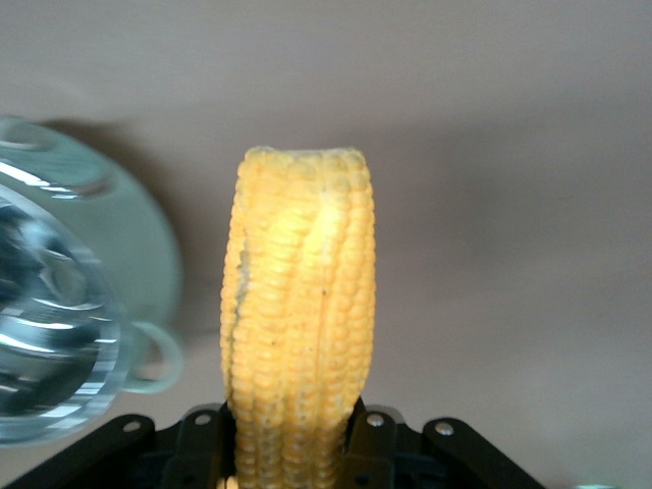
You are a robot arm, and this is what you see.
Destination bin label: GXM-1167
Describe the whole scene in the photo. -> A black gripper holds a piece of yellow corn upright over a plain greyish surface. To the left, partly out of frame, is a round pale green item with a handle and a shiny, reflective inside.
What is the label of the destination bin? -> GXM-1167
How much distance separates the camera from the pot located at <51, 335>? A rough figure will do. -> 0.34 m
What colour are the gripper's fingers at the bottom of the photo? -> Black
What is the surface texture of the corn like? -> Bumpy rows of kernels
